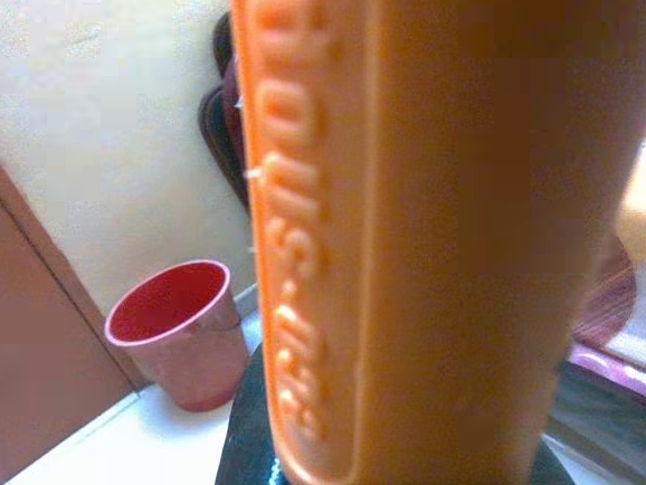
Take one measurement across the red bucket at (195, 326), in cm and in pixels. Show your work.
True size ~ 26.6 cm
Opposite edges: (149, 376), (229, 291)
Apparent size = sqrt((229 - 149)**2 + (376 - 291)**2) = 117 px
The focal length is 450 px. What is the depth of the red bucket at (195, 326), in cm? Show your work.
Distance = focal length * true size / apparent size = 450 * 26.6 / 117 = 102.3 cm
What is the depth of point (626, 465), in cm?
67.9
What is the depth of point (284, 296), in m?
0.06
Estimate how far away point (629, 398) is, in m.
0.59
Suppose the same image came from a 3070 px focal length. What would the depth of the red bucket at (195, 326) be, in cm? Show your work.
Distance = focal length * true size / apparent size = 3070 * 26.6 / 117 = 698.0 cm
